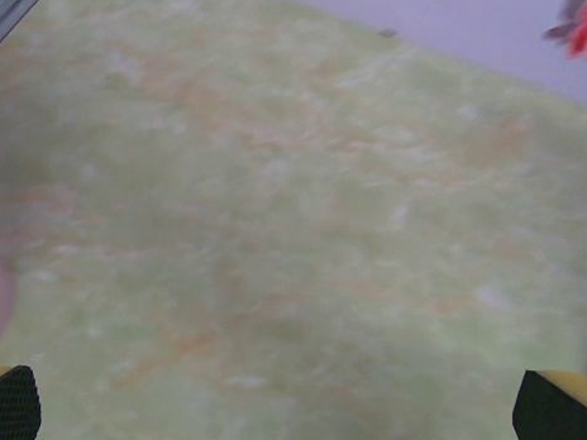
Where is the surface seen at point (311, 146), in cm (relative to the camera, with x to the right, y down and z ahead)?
(1.7, -6.9, 46.6)

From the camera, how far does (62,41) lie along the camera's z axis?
45.5 cm

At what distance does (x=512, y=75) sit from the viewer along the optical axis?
1.968ft

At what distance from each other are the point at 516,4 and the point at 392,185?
0.253m

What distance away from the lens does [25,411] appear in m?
0.090

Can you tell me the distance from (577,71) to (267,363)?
0.495 metres

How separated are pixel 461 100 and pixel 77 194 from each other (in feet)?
1.350

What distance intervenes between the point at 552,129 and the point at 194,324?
1.506ft

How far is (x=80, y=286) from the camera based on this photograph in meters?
0.343

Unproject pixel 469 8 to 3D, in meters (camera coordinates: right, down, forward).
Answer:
(0.192, -0.231, 0.543)

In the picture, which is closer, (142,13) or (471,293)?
(471,293)

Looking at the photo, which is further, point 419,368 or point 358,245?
point 358,245

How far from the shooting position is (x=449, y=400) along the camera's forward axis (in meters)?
0.372

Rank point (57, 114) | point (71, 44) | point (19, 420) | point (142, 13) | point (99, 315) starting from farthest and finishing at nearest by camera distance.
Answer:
point (142, 13) > point (71, 44) > point (57, 114) > point (99, 315) > point (19, 420)

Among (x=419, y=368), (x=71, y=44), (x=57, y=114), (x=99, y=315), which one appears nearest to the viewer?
(x=99, y=315)

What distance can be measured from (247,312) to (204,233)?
0.237 feet

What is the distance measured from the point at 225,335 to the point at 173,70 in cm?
26.4

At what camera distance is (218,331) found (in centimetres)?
35.3

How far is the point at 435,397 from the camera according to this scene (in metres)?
0.371

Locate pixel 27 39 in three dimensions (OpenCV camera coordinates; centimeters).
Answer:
(-24.8, -16.8, 44.5)

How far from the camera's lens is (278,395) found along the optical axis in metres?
0.342

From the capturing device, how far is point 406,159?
488 millimetres

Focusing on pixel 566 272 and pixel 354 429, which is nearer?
pixel 354 429
